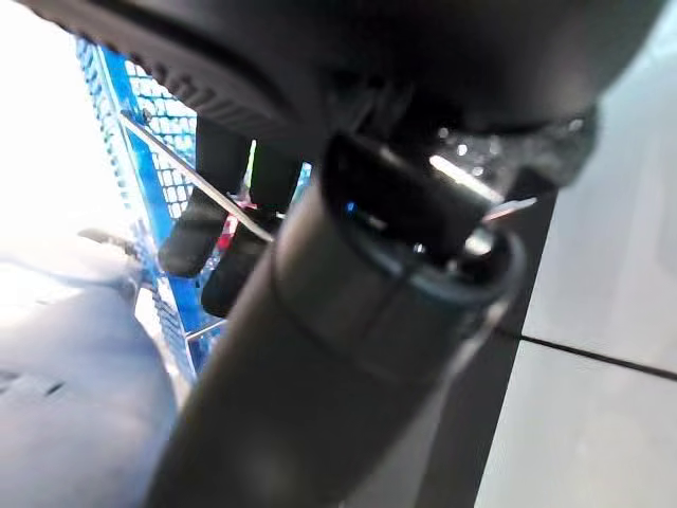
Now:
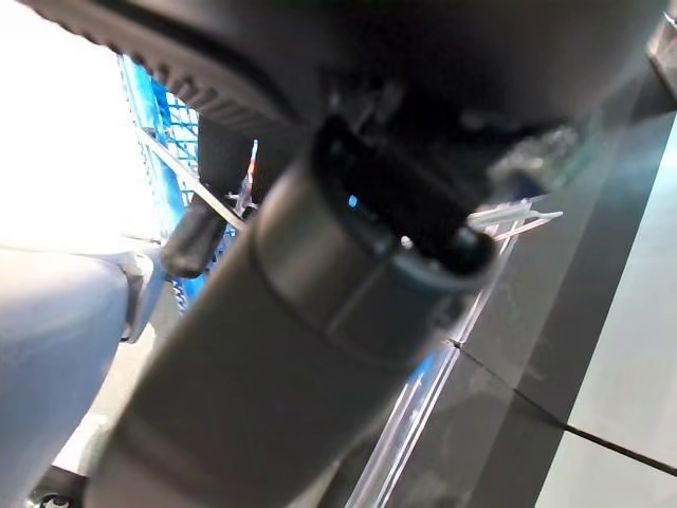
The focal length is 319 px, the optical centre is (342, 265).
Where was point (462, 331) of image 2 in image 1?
hidden
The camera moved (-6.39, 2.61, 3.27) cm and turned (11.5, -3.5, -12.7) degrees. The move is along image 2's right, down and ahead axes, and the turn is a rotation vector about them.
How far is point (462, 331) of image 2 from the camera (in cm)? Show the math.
Match in image 1: hidden, so can't triangulate
Depth by eye: about 47.2 cm
